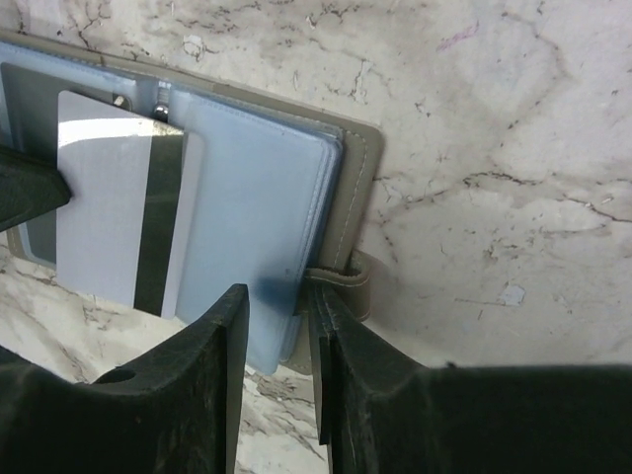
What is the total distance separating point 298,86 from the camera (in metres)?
0.13

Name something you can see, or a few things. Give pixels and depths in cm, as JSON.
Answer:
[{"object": "credit card", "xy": [120, 227], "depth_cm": 16.3}]

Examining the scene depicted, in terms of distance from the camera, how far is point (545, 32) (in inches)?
4.13

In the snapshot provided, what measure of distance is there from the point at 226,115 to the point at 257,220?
0.04m

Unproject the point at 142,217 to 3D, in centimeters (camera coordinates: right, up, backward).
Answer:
(-6.5, 0.7, -15.9)

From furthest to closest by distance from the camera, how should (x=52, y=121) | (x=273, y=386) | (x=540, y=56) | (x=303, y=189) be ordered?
(x=273, y=386), (x=52, y=121), (x=303, y=189), (x=540, y=56)

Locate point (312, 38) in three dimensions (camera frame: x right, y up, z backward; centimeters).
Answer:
(-0.1, 5.8, -12.5)

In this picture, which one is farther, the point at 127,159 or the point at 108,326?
the point at 108,326

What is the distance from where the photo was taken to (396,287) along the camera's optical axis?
149 mm

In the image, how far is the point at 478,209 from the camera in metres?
0.13

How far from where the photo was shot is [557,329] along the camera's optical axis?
134 millimetres

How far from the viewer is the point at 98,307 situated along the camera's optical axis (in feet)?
0.72

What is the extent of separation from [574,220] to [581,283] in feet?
0.07

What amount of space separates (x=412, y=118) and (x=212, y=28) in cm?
7.0

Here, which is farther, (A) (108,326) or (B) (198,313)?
(A) (108,326)

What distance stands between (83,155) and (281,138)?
0.257 feet

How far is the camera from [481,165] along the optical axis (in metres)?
0.12

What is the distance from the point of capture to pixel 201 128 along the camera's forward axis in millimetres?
141
